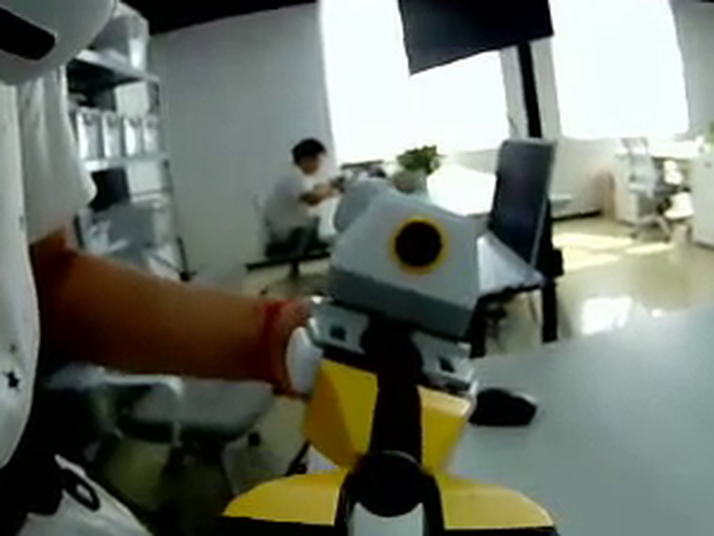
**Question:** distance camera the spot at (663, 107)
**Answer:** 4.4 m

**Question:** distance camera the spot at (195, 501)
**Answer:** 1.6 m

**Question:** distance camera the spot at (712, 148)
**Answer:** 3.5 m

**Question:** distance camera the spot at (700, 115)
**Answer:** 4.4 m

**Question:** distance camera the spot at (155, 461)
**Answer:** 1.8 m

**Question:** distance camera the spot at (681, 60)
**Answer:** 4.3 m

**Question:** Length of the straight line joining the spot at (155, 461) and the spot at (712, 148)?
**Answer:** 4.6 m

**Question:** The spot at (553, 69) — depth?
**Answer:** 4.4 m

